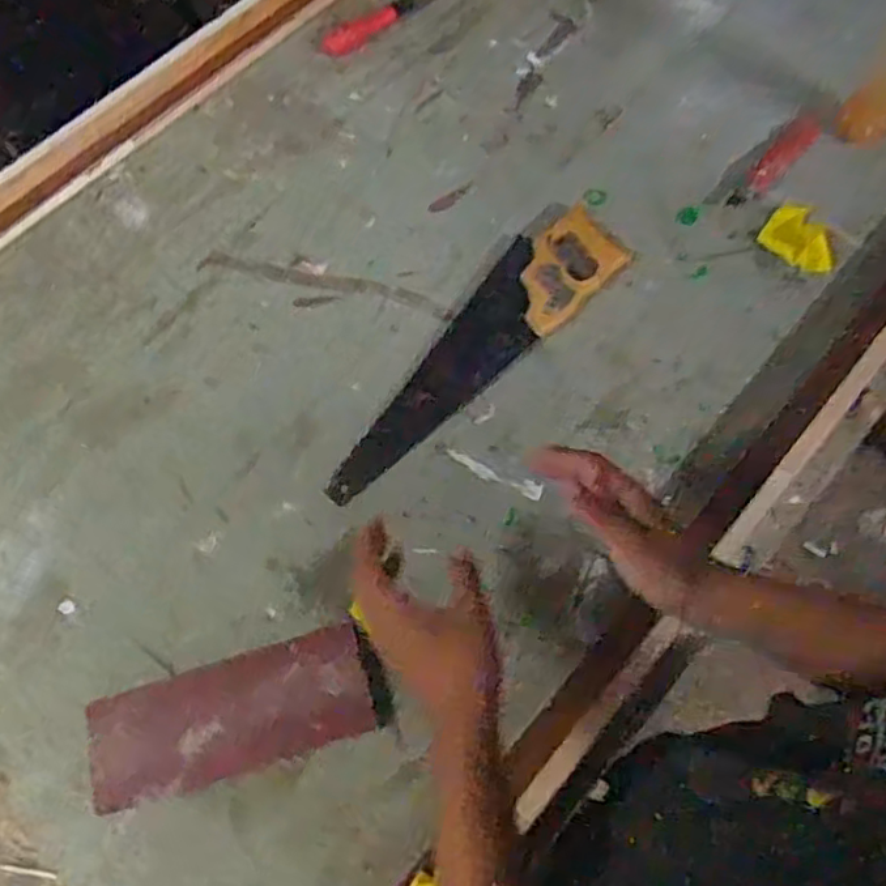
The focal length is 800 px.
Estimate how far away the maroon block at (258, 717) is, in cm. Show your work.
Edges: (90, 765), (384, 669)
Physical span: about 26.2 cm
Apparent span = sqrt((384 - 90)^2 + (765 - 669)^2) = 309 px
Depth = focal length * physical span / apparent span = 800 * 26.2 / 309 = 67.8 cm
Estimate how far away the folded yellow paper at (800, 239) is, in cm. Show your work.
Edges: (765, 221), (833, 268)
Physical span: about 9.0 cm
Apparent span = sqrt((833 - 765)^2 + (268 - 221)^2) = 83 px
Depth = focal length * physical span / apparent span = 800 * 9.0 / 83 = 86.7 cm
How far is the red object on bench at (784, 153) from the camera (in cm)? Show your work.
Edges: (815, 117), (746, 189)
Physical span: about 11.5 cm
Apparent span = sqrt((815 - 746)^2 + (189 - 117)^2) = 100 px
Depth = focal length * physical span / apparent span = 800 * 11.5 / 100 = 92.0 cm
